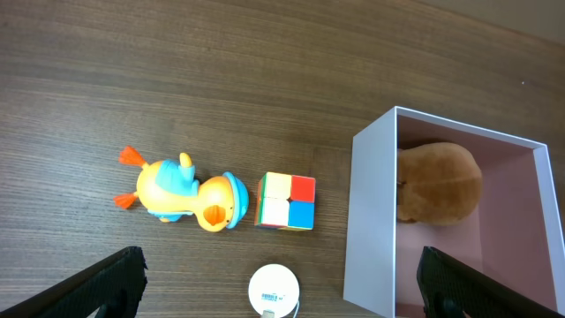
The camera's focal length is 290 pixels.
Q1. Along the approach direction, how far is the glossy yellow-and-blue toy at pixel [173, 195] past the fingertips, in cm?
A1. 14.2 centimetres

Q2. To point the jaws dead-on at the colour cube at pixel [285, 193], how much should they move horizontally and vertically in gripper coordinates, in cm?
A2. right: 0.3 centimetres and down: 7.7 centimetres

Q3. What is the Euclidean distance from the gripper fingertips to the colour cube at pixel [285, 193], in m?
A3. 0.178 metres

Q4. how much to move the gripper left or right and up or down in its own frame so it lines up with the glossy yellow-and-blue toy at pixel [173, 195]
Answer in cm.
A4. left: 9.6 centimetres and down: 6.7 centimetres

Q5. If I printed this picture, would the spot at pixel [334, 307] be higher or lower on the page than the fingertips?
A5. lower

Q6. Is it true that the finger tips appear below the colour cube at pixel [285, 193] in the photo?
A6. yes

